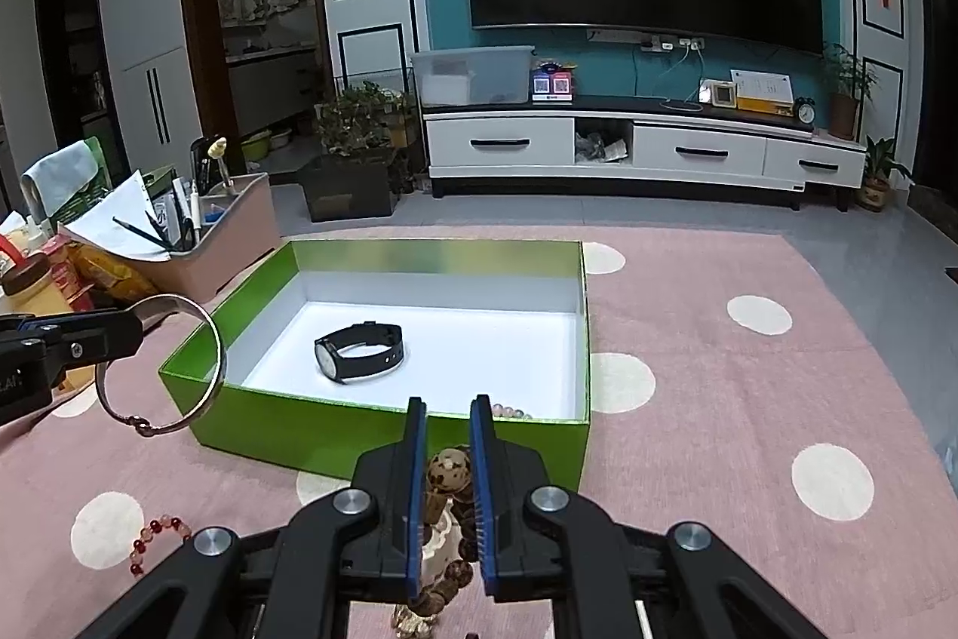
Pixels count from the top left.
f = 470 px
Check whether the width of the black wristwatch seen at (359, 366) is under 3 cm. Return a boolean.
False
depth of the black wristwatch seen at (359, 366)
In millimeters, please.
351 mm.
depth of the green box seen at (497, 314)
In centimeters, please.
41.8 cm.
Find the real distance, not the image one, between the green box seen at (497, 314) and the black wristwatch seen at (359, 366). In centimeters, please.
13.6 cm.
